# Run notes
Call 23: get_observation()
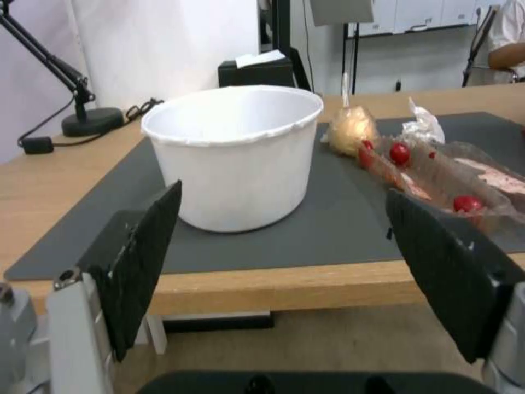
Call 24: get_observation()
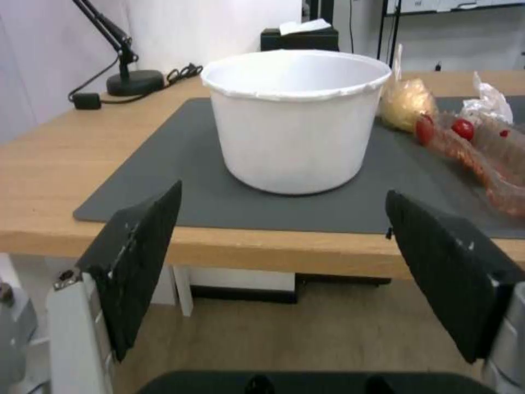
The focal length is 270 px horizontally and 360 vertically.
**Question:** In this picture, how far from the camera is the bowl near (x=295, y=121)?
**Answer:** Around 0.265 m.

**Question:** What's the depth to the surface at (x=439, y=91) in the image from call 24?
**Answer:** Around 0.638 m.

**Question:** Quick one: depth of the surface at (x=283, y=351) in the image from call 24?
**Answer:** Around 1.107 m.

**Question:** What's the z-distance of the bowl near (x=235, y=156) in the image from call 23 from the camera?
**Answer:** Around 0.272 m.

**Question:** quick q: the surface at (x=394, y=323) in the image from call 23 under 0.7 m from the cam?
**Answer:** No.

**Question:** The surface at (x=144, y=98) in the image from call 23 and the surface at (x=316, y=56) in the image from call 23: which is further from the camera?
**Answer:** The surface at (x=316, y=56) in the image from call 23.

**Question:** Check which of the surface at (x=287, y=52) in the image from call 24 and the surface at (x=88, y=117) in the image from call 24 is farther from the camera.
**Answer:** The surface at (x=88, y=117) in the image from call 24.

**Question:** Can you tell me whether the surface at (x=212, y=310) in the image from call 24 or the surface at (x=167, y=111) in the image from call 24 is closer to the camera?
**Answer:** The surface at (x=167, y=111) in the image from call 24.

